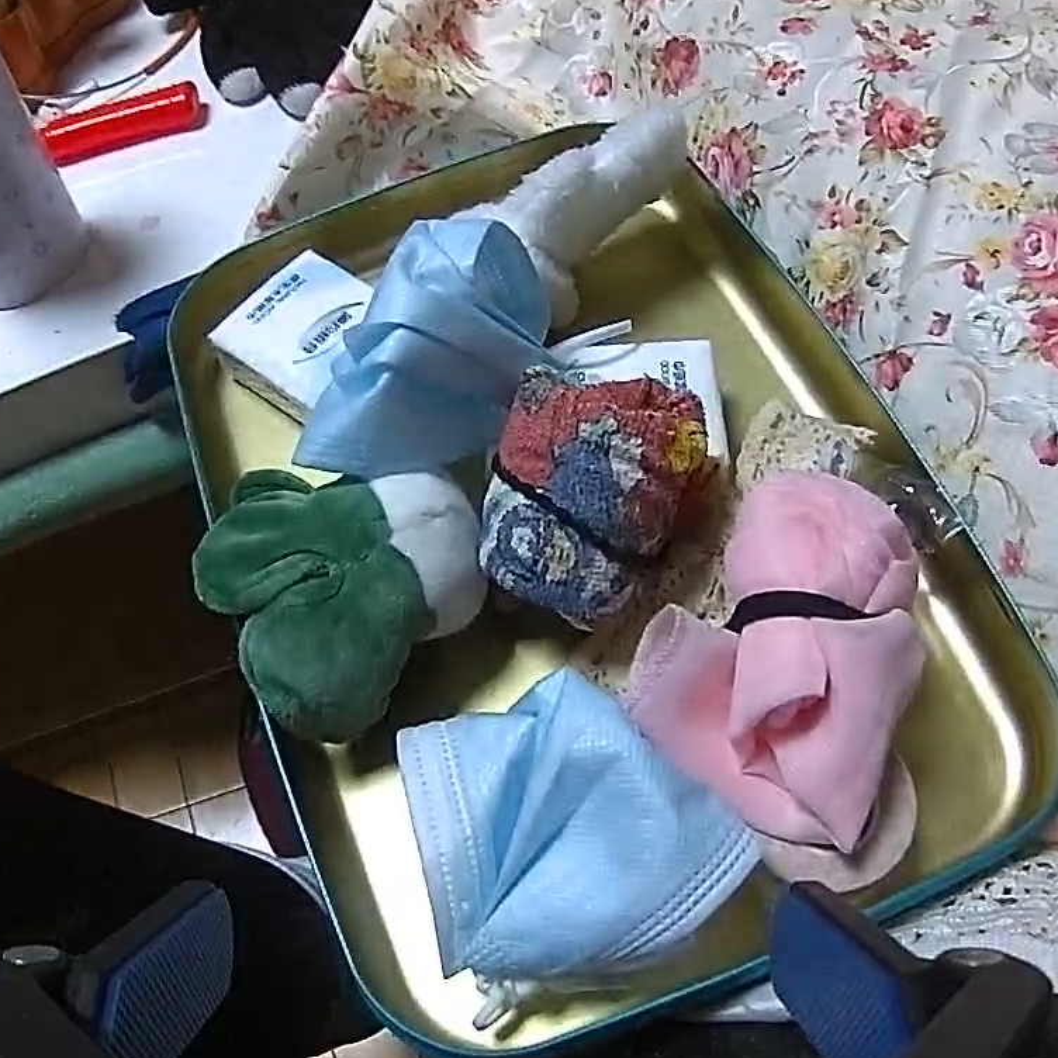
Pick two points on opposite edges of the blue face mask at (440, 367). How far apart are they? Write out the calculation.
True span ~ 4.6 cm
Opposite edges: (360, 321), (509, 407)
Span in pixels = sqrt((509 - 360)**2 + (407 - 321)**2) = 172 px
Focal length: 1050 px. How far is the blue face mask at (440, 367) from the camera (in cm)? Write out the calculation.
Distance from the camera = focal length * true span / span in pixels = 1050 * 4.6 / 172 = 28.1 cm
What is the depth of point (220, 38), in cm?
46.3
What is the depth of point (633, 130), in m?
0.31
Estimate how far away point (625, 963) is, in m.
0.23
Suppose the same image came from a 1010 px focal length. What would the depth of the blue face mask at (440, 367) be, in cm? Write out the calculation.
Distance from the camera = focal length * true span / span in pixels = 1010 * 4.6 / 172 = 27.0 cm
